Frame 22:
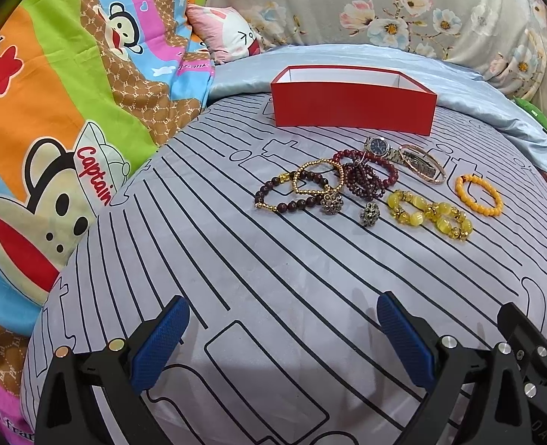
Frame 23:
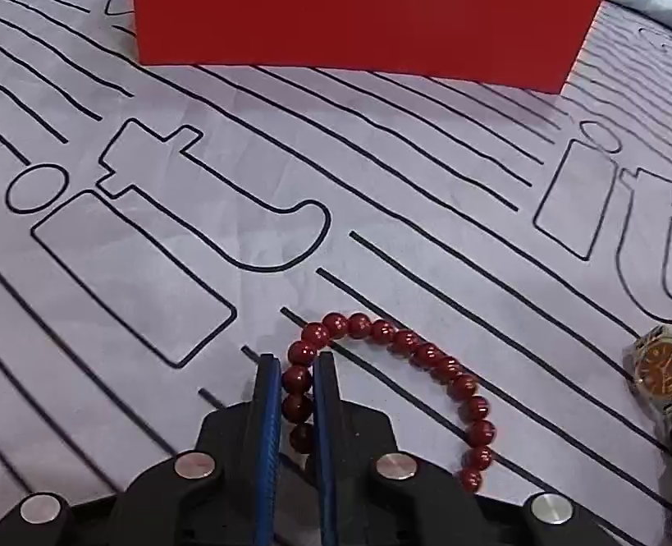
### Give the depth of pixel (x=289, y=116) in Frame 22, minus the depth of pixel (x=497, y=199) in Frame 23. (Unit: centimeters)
9.6 centimetres

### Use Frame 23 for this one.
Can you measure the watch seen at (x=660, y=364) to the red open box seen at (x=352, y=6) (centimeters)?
19.4 centimetres

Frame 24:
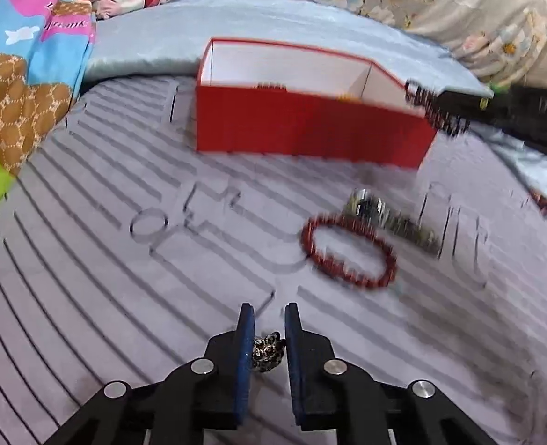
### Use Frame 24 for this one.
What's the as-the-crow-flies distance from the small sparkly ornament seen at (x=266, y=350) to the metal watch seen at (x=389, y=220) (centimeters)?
14.5 centimetres

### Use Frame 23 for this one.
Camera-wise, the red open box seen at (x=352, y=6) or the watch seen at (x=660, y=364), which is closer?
the watch

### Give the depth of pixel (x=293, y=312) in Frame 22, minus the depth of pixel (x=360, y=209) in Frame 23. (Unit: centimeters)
-5.6 centimetres

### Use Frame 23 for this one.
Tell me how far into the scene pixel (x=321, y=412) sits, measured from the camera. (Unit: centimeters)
9.9 centimetres

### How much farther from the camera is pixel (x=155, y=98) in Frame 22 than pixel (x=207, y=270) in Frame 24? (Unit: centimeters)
22.4 centimetres

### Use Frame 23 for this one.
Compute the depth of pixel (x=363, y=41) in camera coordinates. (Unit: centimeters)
22.1 centimetres

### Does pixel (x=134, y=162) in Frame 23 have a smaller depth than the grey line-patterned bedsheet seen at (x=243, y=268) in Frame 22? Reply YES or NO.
NO

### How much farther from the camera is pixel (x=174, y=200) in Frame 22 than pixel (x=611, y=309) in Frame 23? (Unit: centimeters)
4.1 centimetres

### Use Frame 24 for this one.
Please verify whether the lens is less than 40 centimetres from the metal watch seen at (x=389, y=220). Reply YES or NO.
YES

